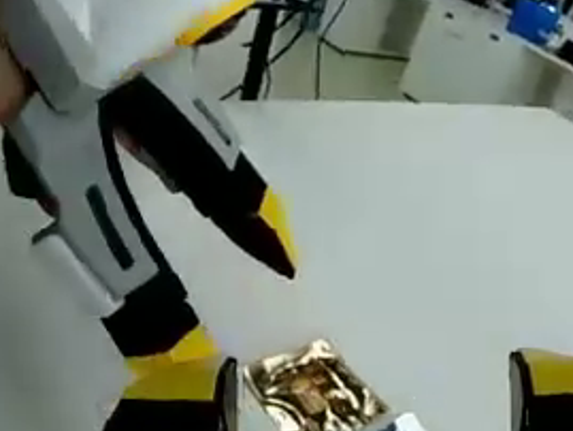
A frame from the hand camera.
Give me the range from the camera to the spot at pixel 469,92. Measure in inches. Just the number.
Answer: 98.7
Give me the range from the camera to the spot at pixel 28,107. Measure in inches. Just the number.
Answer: 4.6
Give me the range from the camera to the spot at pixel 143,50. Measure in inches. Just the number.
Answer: 4.3
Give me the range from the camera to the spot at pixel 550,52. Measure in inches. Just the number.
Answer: 82.4
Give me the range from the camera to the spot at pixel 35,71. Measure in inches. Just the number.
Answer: 4.4
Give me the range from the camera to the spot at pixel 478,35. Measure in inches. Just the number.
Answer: 93.7
